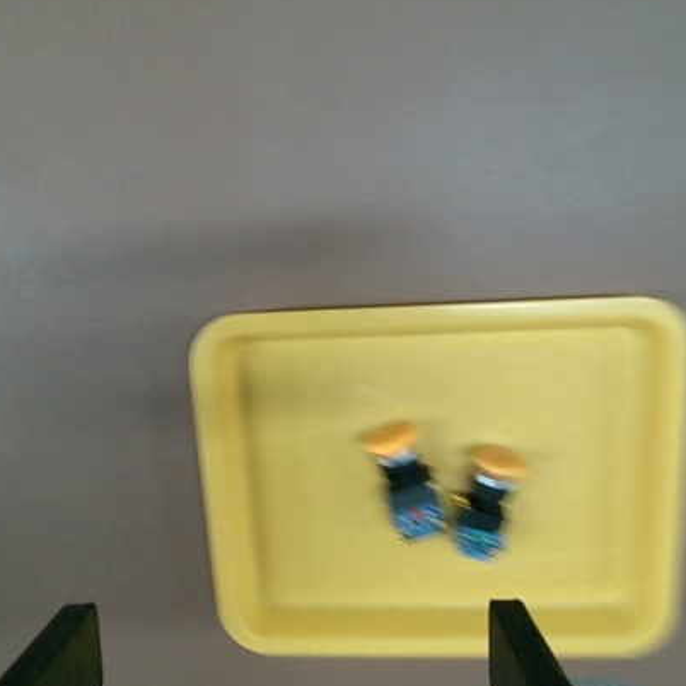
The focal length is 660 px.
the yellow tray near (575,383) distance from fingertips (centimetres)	35.2
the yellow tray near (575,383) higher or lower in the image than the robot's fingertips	higher
